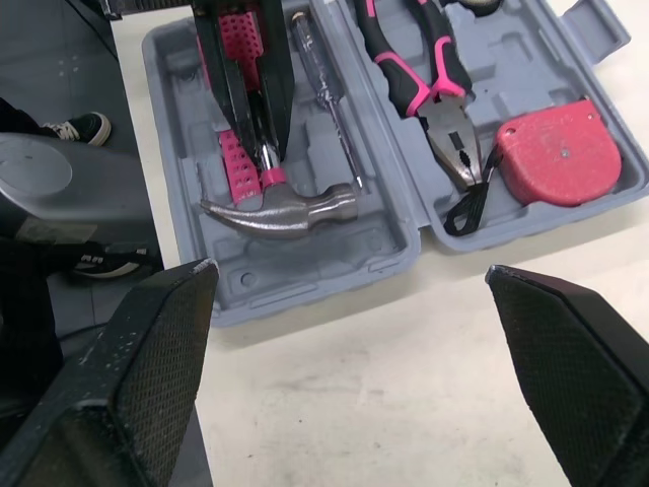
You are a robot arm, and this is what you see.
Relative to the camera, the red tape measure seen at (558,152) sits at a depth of 208 mm.
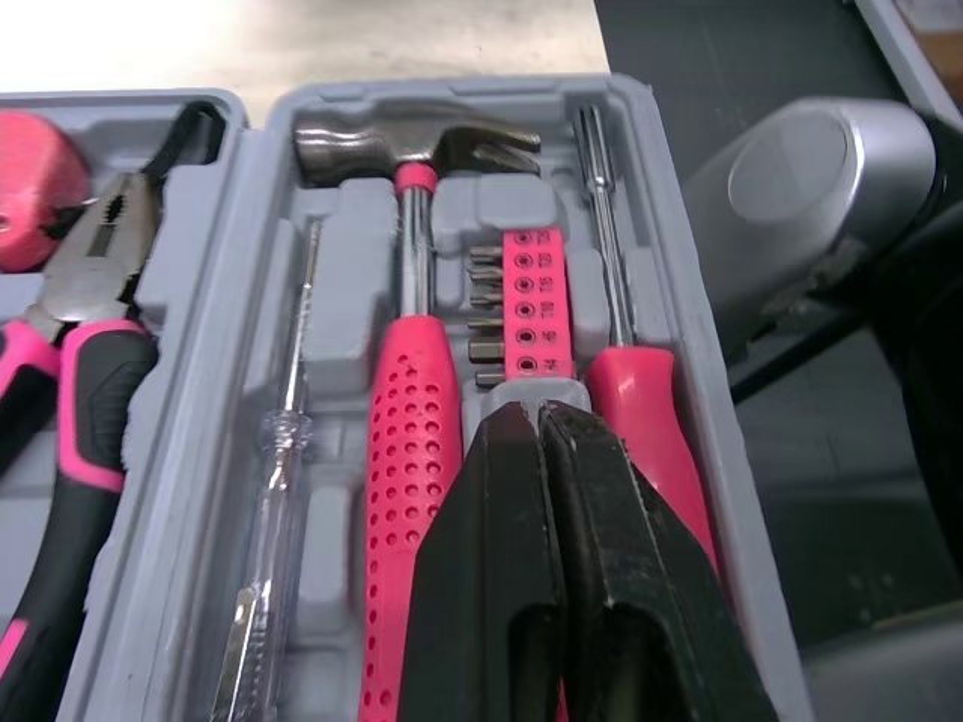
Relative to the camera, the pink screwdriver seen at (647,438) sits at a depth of 129 mm.
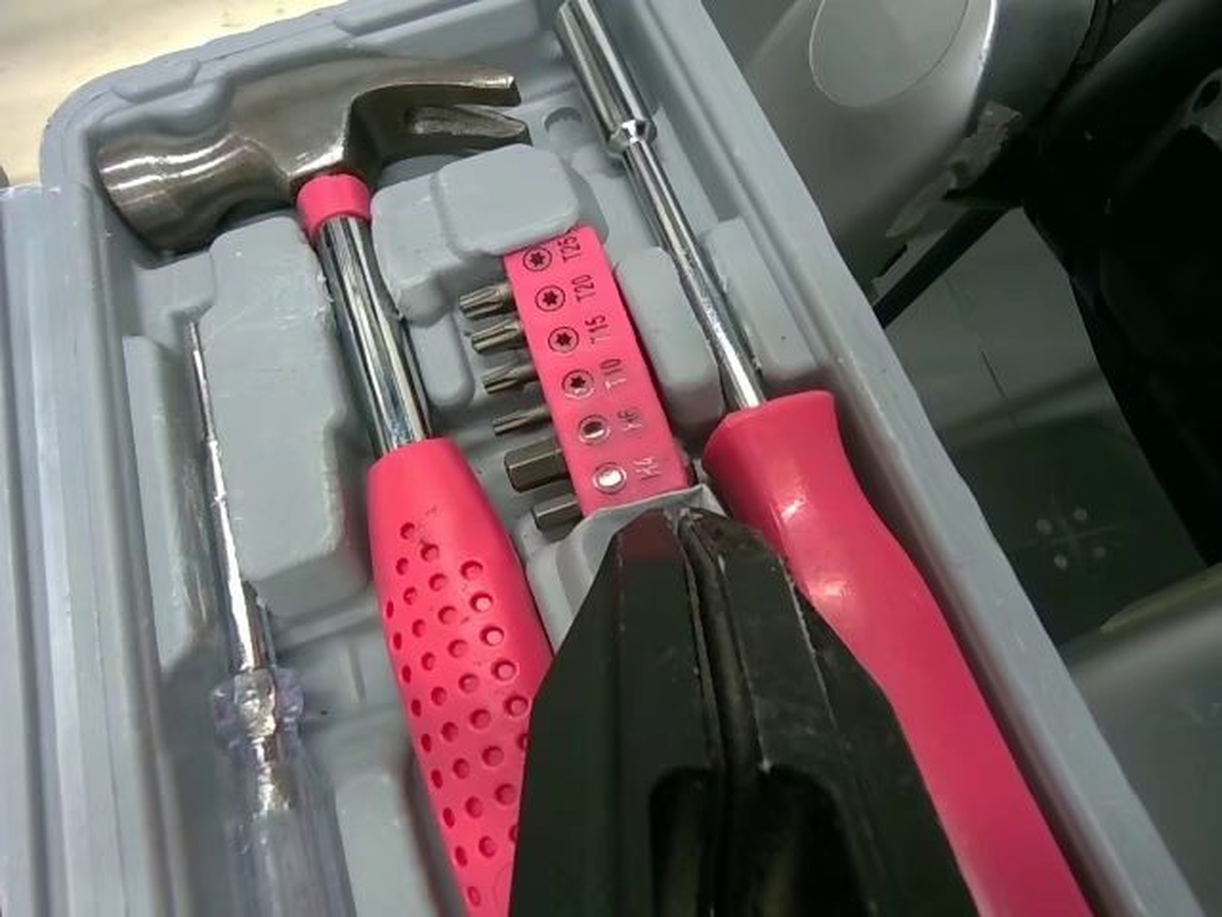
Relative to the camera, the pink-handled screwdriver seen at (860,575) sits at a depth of 95 mm.
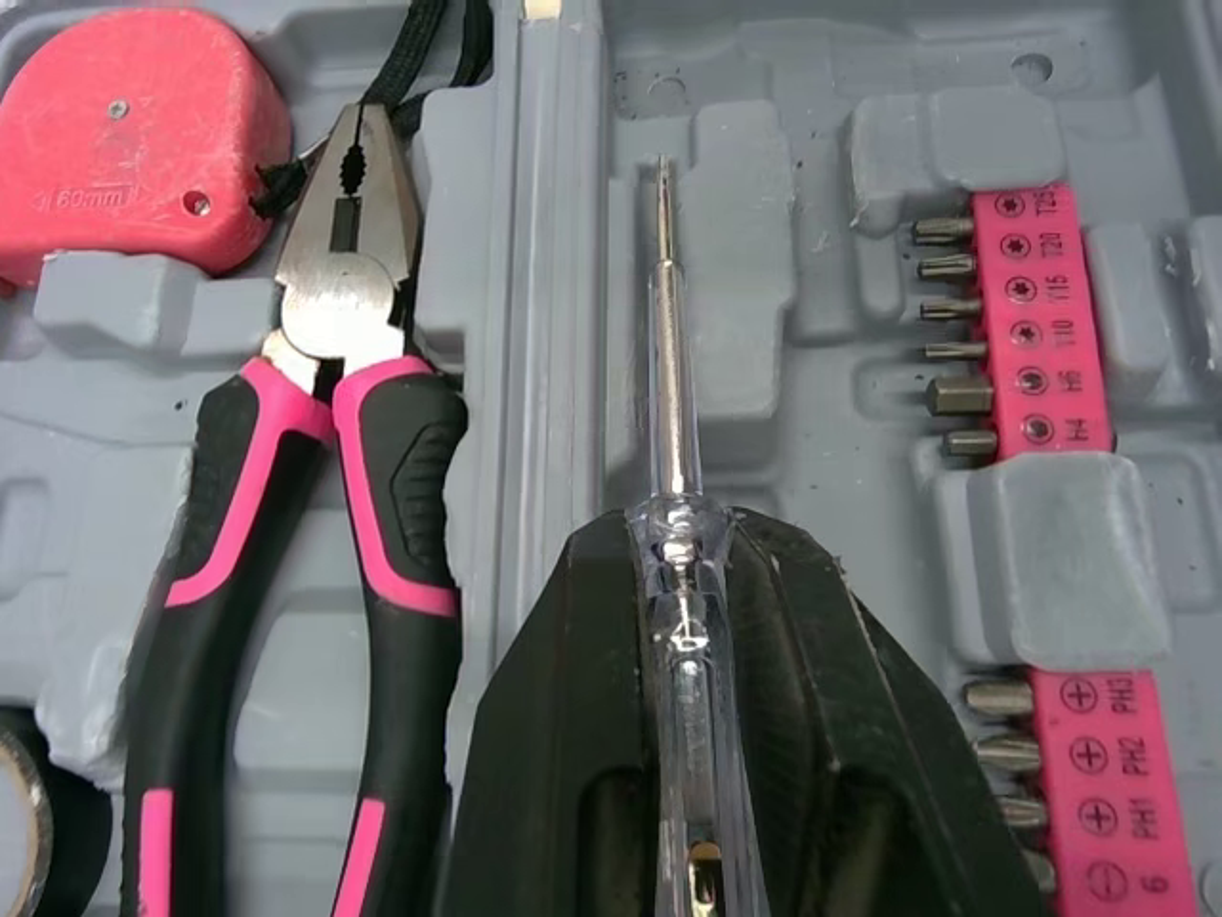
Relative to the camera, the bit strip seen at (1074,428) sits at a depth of 113 mm.
